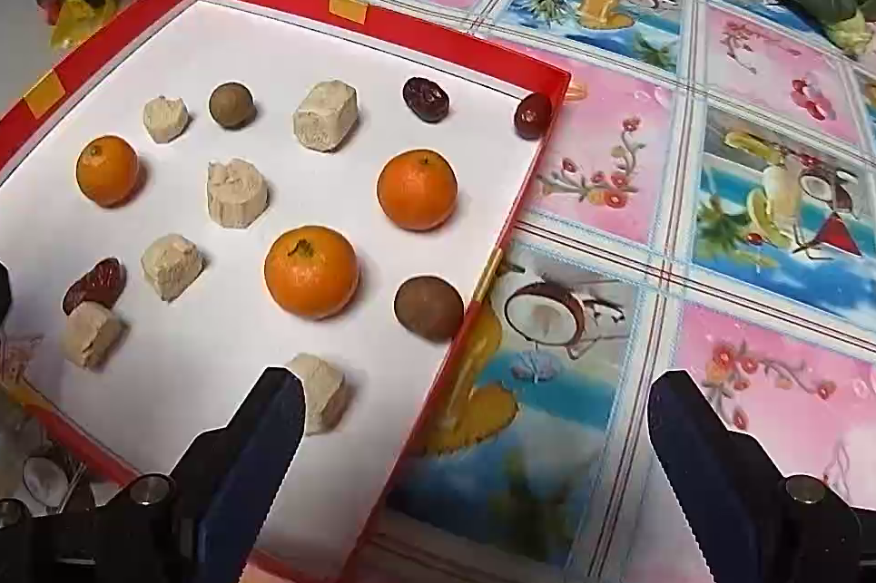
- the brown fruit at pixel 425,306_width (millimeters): 27
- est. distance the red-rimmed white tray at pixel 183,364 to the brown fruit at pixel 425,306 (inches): 3.9
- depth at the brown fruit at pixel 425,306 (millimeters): 206
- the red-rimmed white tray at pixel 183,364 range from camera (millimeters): 194
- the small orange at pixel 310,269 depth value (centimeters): 19.6
